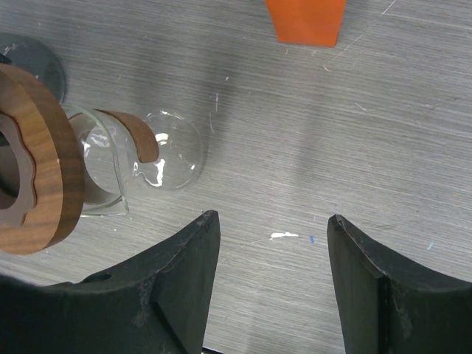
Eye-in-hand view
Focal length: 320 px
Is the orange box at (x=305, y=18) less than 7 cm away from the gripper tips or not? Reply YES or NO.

NO

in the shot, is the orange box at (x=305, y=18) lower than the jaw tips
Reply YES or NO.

NO

